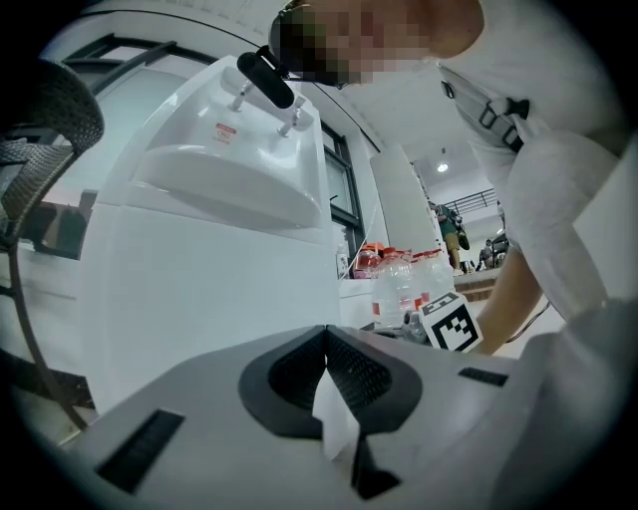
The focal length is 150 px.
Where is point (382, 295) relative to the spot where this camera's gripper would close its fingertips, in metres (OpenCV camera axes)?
(0.284, 0.162, 0.588)

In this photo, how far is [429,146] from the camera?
2.41 m

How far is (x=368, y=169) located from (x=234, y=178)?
74.88 inches

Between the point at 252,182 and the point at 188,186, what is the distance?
5.7 centimetres

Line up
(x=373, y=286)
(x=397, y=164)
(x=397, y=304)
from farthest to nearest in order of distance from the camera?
(x=397, y=164) → (x=373, y=286) → (x=397, y=304)

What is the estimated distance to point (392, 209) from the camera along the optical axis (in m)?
1.42

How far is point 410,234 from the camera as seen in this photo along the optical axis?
128.5 centimetres

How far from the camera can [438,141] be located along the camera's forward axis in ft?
7.38

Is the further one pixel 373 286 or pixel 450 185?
pixel 450 185

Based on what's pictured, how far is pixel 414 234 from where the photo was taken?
1.26 m

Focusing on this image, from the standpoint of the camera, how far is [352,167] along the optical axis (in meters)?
1.81

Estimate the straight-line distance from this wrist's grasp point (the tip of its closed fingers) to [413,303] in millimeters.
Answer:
660

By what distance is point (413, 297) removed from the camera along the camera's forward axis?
2.039 ft

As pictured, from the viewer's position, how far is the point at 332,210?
1.34m

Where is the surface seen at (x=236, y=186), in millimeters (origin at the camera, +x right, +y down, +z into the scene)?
(-78, -59, 119)

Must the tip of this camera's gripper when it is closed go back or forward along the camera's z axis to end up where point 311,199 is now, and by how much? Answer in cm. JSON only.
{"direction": "forward", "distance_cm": 7.5}

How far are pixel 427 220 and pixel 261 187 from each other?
4.824ft

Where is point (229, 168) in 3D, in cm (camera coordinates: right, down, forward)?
(-8.1, -7.3, 10.9)

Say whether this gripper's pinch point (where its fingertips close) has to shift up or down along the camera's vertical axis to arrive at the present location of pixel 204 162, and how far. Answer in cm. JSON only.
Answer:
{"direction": "up", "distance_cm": 12.7}

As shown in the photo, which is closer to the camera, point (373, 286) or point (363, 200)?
point (373, 286)

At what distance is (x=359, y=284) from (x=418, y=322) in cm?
64.9

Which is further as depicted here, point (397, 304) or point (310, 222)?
point (397, 304)

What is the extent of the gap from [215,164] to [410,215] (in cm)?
153.6

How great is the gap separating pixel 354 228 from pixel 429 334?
1.58 metres

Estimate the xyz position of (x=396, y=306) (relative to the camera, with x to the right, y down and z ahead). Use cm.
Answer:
(34.8, 26.0, 65.1)

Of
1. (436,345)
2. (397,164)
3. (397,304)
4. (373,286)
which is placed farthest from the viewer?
(397,164)

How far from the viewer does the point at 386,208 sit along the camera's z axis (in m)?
1.47
